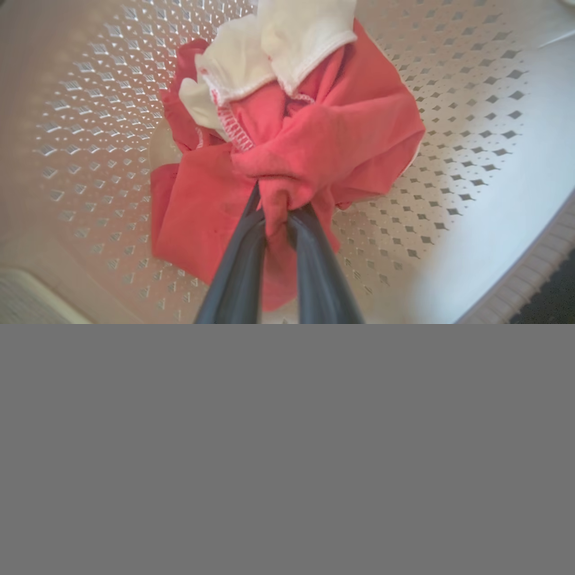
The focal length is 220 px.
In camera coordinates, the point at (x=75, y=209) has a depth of 5 inches.
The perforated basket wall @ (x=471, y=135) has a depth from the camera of 6 inches.
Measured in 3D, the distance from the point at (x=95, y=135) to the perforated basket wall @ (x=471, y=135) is 10 inches.
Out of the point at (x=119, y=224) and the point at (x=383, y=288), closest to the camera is the point at (x=383, y=288).
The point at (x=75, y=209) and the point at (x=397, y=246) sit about 9 inches from each other.
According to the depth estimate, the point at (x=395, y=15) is 6 inches from the camera.
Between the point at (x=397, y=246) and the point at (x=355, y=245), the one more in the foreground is the point at (x=397, y=246).
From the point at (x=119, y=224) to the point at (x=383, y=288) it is 8 inches.
